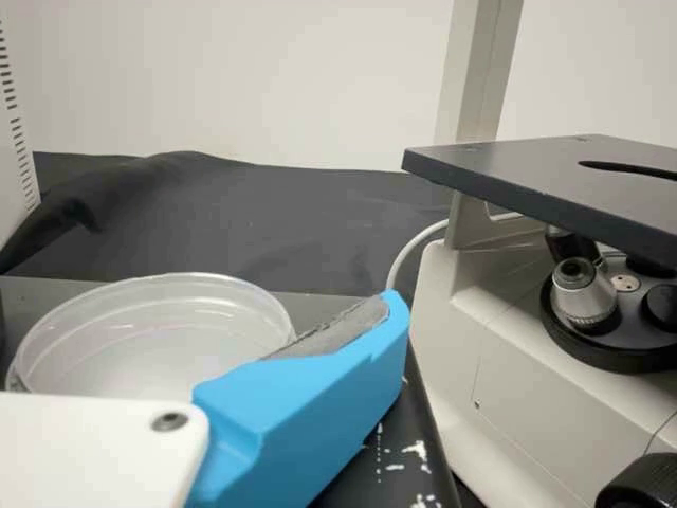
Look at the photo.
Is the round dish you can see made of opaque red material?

No, the round dish is clear and colourless.

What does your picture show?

It shows a blue gripper finger with a grey pad near a clear round dish, with a microscope on the right.

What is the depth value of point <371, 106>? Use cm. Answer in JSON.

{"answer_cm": 83.9}

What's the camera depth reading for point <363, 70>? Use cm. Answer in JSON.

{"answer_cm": 81.5}

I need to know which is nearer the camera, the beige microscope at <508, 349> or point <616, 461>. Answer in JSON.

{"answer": "point <616, 461>"}

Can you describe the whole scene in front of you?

A light-coloured microscope with a black stage stands on the right, its objective lenses visible underneath. On the left, a clear round dish sits on a dark surface behind a blue gripper finger and a white part. Black material is draped across the background below a pale wall.

